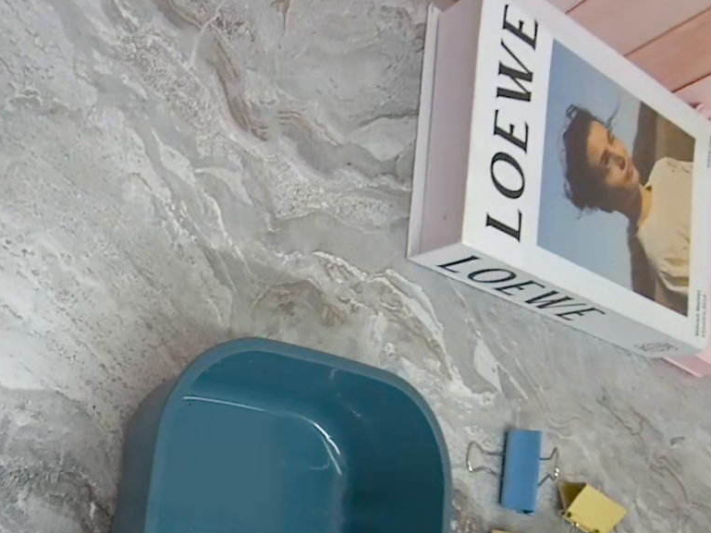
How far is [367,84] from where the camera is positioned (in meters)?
0.43

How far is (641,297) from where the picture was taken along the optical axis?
0.52 m

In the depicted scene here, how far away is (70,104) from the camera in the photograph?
0.29 metres

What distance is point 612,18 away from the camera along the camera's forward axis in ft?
1.88

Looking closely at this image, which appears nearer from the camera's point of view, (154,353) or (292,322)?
(154,353)

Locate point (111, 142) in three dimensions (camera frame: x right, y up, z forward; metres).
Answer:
(-0.120, 0.059, 0.303)

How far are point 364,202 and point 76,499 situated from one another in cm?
24.2

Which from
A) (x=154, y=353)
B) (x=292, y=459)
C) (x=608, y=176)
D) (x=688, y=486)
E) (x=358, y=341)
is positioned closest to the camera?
(x=154, y=353)

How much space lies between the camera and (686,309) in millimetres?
552

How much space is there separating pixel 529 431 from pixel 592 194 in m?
0.15

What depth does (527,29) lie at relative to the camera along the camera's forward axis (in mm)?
472

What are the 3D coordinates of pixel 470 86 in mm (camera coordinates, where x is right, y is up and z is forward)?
(58, 96, 435)

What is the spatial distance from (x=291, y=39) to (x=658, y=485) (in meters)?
0.43

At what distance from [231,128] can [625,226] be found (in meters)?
0.29

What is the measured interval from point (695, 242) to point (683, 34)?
0.467 ft

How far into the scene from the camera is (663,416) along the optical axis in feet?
1.95

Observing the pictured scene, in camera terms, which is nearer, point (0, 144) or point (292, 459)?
point (0, 144)

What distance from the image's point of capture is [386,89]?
1.454ft

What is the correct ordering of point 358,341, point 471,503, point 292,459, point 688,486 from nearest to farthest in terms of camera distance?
point 292,459, point 358,341, point 471,503, point 688,486

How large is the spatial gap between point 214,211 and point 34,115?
10.2 cm

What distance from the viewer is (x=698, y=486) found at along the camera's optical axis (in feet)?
2.02

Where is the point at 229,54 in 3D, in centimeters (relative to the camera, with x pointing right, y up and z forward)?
(-7.2, 10.8, 36.4)

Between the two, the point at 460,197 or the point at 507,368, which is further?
the point at 507,368
